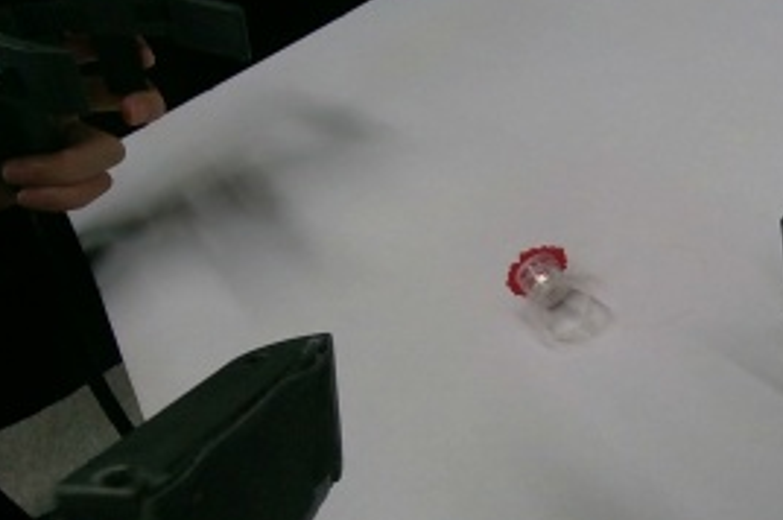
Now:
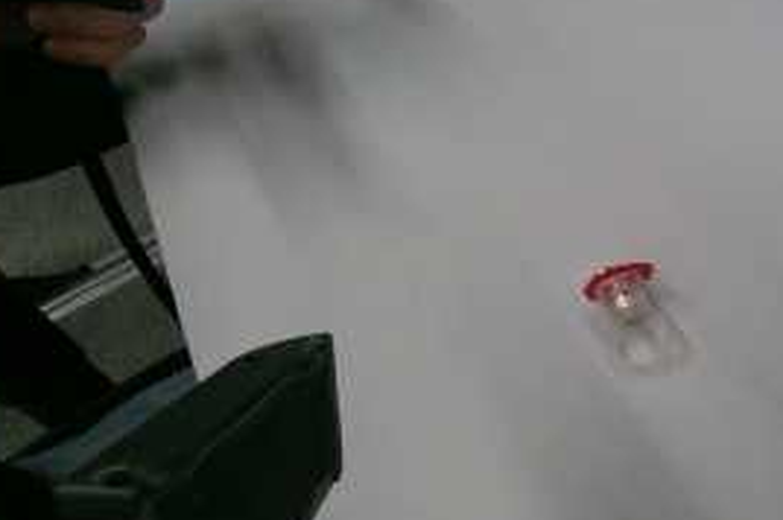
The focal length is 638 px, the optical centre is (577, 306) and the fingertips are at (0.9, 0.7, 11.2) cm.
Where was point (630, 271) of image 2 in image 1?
[542, 253]
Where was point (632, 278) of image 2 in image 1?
[545, 259]
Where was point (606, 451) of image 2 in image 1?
[547, 413]
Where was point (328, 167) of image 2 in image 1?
[283, 258]
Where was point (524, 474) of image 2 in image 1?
[473, 452]
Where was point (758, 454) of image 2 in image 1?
[687, 378]
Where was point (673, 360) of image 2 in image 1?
[598, 326]
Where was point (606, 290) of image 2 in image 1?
[524, 275]
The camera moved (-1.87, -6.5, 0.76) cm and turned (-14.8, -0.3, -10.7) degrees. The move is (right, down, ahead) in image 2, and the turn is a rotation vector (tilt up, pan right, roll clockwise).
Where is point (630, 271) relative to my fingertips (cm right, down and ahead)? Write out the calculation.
In image 1: (542, 253)
Lens distortion: small
With the camera's turn undone = (542, 253) rotated by (14.8, 0.3, 10.7) degrees = (570, 75)
Disparity in y = 75 - 271 = -196 px
Pixels from centre = 75 - 306 = -231 px
Depth = (focal length · move down - pixels from centre · move ahead) / disparity = (638 · (-6.5) - (-231) · 0.76) / (-196) = (-4147 - (-175.56)) / (-196) = -3971.44 / (-196) = 20.3 cm
Right of the camera = (x - centre x) · depth / focal length = (630 - 577) · 20.3 / 638 = 1.7 cm
Down from the camera = (y - centre y) · depth / focal length = (271 - 306) · 20.3 / 638 = -1.1 cm
From the fingertips = (right, down, depth) - fingertips = (1.7, -1.1, 20.3) - (0.9, 0.7, 11.2) = (0.8, -1.8, 9.1) cm
Would closing now pinch that exact spot? no
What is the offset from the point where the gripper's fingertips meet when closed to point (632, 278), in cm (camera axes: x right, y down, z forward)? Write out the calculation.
In image 1: (545, 259)
Lens distortion: small
With the camera's turn undone = (545, 259) rotated by (14.8, 0.3, 10.7) degrees = (572, 82)
Disparity in y = 82 - 278 = -196 px
Pixels from centre = 82 - 306 = -224 px
Depth = (focal length · move down - pixels from centre · move ahead) / disparity = (638 · (-6.5) - (-224) · 0.76) / (-196) = (-4147 - (-170.24)) / (-196) = -3976.76 / (-196) = 20.3 cm
Right of the camera = (x - centre x) · depth / focal length = (632 - 577) · 20.3 / 638 = 1.8 cm
Down from the camera = (y - centre y) · depth / focal length = (278 - 306) · 20.3 / 638 = -0.9 cm
From the fingertips = (right, down, depth) - fingertips = (1.8, -0.9, 20.3) - (0.9, 0.7, 11.2) = (0.9, -1.6, 9.1) cm
Would closing now pinch that exact spot? no
